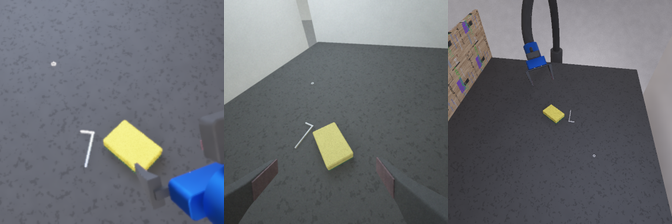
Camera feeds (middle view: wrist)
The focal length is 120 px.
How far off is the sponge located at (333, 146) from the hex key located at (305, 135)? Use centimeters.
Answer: 9.6
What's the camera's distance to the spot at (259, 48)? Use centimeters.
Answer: 62.3
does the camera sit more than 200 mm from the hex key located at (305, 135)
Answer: Yes.
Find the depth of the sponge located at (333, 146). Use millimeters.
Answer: 259
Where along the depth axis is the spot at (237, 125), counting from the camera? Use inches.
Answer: 14.9
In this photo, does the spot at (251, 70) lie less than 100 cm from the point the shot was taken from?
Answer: Yes.
